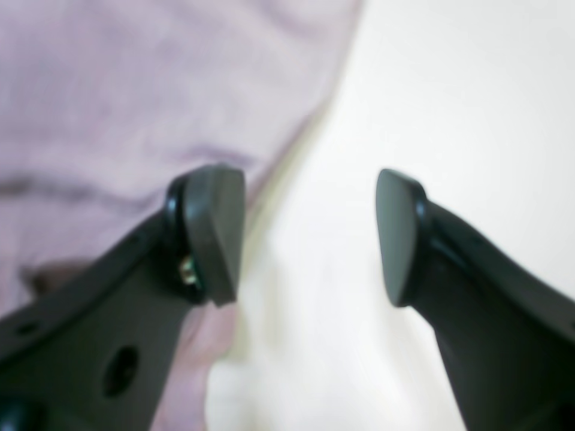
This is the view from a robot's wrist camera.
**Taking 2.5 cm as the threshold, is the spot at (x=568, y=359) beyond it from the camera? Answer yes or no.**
Yes.

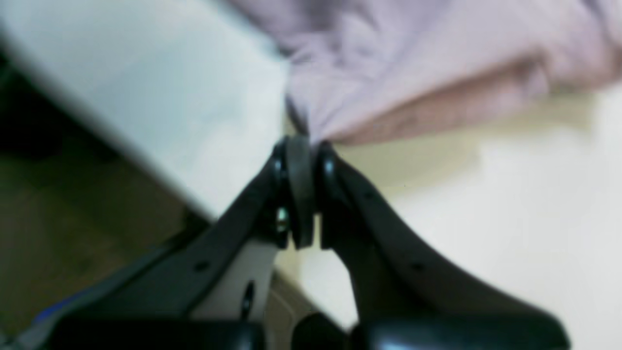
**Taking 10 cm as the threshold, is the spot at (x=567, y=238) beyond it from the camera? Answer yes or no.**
Yes.

